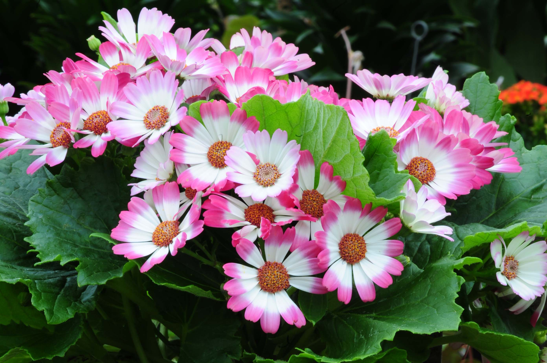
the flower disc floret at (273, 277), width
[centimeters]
1.4
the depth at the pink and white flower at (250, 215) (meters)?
0.318
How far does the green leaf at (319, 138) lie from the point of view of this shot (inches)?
12.9
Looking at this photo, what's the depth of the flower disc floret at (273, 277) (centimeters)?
32.0
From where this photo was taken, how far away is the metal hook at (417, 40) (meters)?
0.757
